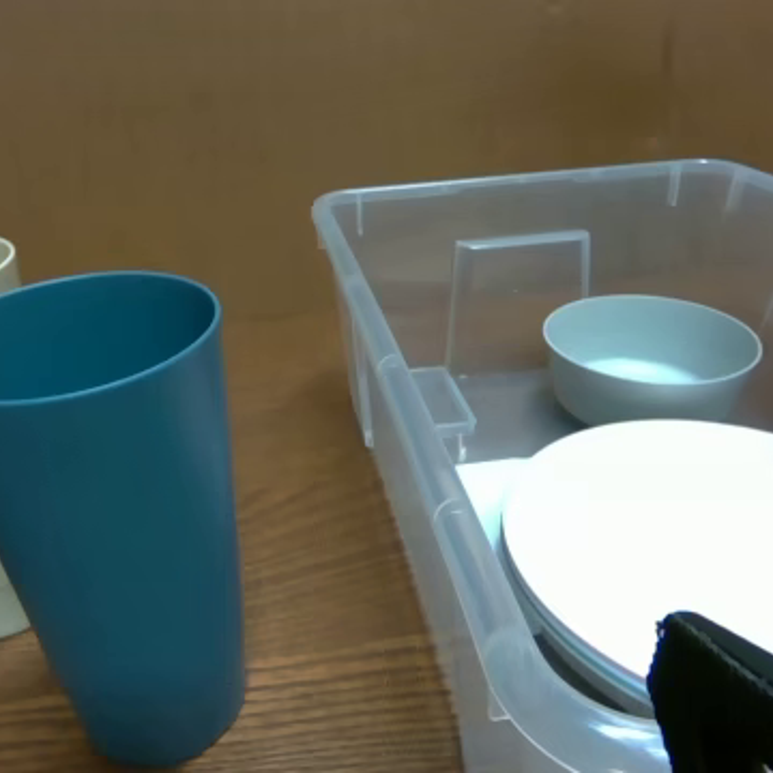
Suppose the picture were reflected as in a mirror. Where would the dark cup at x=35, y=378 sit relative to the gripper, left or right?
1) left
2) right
2
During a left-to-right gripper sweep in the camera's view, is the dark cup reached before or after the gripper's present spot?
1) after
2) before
2
